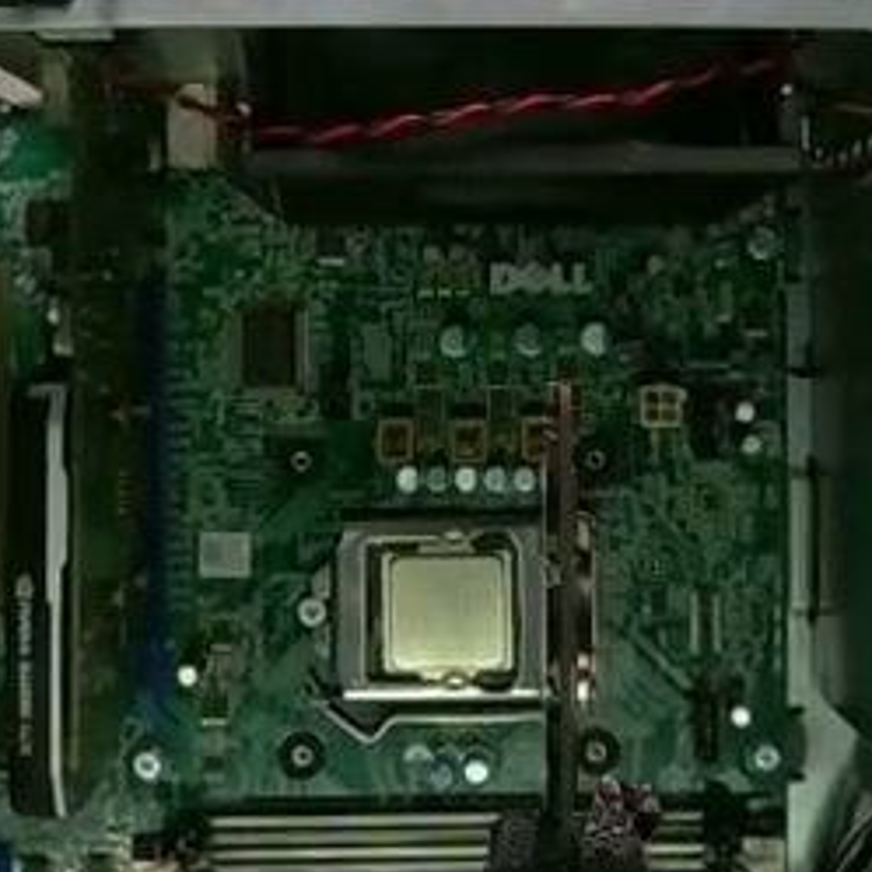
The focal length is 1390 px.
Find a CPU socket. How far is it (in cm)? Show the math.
Location: (439, 597)
Opposite edges: (436, 520), (436, 705)
Span in the image = 705 − 520 = 185 px
True span ≈ 4.7 cm
Depth = focal length × true span / span in the image = 1390 × 4.7 / 185 = 35.3 cm
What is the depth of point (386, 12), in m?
0.200
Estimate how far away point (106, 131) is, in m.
0.303
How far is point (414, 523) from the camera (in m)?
0.351
